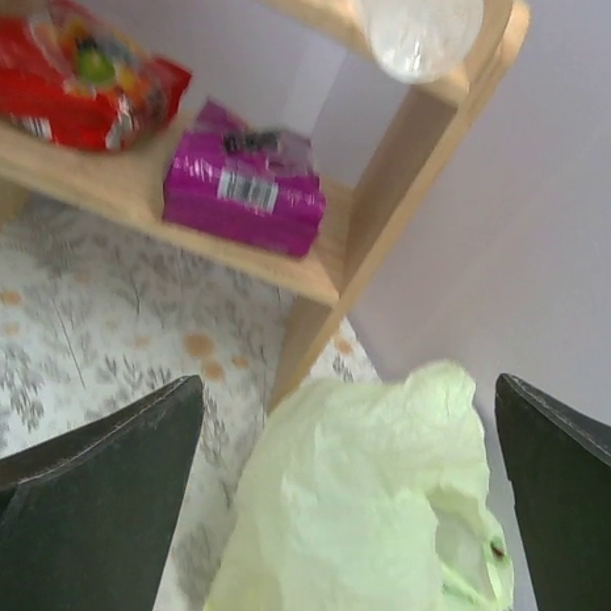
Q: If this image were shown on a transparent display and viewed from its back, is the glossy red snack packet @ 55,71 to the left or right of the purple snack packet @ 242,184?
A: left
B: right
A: B: right
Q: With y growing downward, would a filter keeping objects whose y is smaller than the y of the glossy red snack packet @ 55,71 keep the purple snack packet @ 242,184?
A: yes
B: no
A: B: no
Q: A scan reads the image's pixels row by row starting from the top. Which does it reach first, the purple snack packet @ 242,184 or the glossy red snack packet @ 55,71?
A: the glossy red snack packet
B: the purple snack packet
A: A: the glossy red snack packet
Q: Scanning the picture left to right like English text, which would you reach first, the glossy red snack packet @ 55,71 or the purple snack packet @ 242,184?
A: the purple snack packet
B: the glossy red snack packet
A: B: the glossy red snack packet
